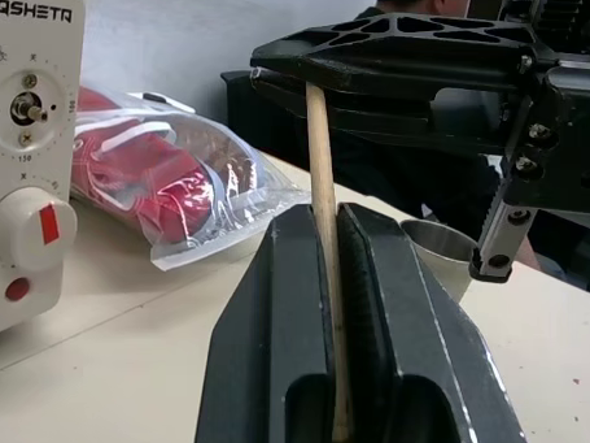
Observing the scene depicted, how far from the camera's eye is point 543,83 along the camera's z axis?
11.3 cm

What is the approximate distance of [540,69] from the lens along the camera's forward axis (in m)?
0.117

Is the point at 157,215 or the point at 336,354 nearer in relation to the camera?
the point at 336,354

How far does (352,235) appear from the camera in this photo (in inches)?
3.28

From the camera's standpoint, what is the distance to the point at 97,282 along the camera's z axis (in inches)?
13.94

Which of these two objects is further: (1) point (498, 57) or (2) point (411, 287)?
(1) point (498, 57)

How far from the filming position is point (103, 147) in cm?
41.2

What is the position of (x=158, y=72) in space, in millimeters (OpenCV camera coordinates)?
(-220, -243, 817)

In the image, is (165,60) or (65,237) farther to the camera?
(165,60)

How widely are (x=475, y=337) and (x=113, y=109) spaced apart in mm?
427

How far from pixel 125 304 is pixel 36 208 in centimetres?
12.9

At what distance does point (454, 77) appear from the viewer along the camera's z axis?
11.9 centimetres

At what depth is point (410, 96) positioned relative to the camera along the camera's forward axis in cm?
12.2

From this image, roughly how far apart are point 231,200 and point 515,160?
30.2 cm

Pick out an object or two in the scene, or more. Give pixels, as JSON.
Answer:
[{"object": "skewer", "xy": [319, 215]}]

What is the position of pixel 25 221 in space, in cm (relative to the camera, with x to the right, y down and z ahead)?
(-11.8, 0.0, 22.3)

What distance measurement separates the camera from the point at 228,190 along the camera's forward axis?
41.8 centimetres

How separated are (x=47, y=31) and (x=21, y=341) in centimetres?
17.2
